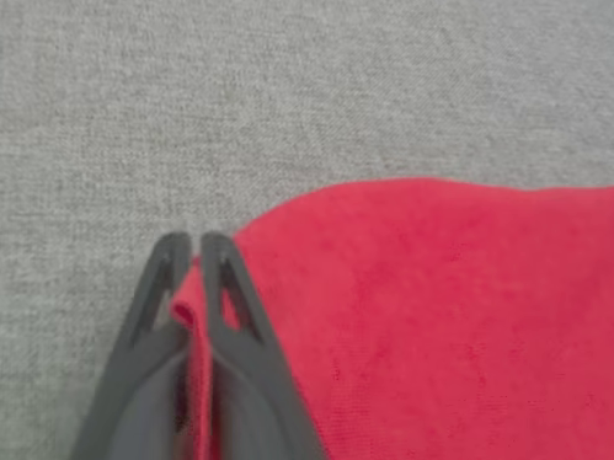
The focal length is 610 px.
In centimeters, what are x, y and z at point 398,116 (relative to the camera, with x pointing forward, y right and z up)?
(17.0, 2.4, 3.1)

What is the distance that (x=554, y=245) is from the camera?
15.3 centimetres

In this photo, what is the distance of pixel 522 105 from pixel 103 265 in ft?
0.45

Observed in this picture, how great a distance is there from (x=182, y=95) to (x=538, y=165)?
3.91 inches

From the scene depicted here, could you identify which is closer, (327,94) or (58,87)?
(58,87)

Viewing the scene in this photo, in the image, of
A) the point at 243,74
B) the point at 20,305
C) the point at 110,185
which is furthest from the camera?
the point at 243,74

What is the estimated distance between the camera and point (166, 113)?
0.14 meters

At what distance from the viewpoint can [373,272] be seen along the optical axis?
13.2cm

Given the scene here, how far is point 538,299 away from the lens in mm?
143

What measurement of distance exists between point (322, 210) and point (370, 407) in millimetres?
43

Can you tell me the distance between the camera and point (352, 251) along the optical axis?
13.2 centimetres

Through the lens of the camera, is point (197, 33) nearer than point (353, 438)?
No

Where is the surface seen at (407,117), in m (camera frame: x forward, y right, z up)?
(0.172, 0.027, 0.031)

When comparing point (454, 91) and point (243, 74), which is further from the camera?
point (454, 91)

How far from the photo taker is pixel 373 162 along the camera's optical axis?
15.7 centimetres

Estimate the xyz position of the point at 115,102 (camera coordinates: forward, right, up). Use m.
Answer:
(0.141, -0.046, 0.031)

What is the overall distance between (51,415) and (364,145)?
10.0 centimetres

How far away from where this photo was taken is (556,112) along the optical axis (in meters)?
0.20

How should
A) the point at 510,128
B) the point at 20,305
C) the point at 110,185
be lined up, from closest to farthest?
the point at 20,305 → the point at 110,185 → the point at 510,128

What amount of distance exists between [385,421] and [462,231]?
0.05 meters

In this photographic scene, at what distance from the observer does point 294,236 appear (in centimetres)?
13.0

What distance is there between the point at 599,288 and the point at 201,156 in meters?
0.10

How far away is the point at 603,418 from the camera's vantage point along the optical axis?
13.2 cm
